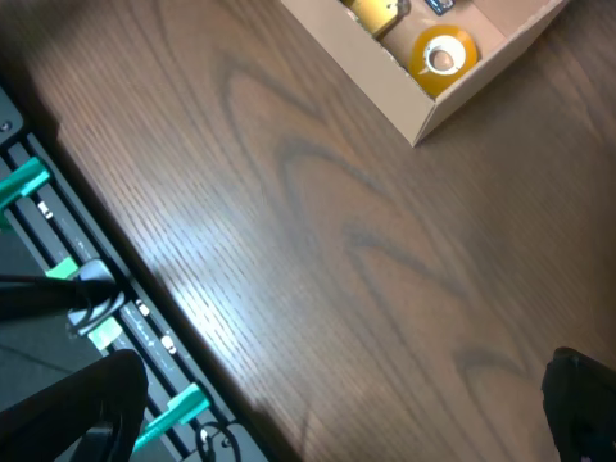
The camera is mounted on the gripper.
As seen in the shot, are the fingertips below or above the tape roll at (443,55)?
below
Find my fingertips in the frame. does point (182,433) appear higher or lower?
lower
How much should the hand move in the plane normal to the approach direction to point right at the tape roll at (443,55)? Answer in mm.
right by 88 mm and up by 58 mm
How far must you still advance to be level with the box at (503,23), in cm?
34.2 cm
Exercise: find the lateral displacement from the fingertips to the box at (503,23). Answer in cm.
right by 14.5 cm
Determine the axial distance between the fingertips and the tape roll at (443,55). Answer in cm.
31.7 cm
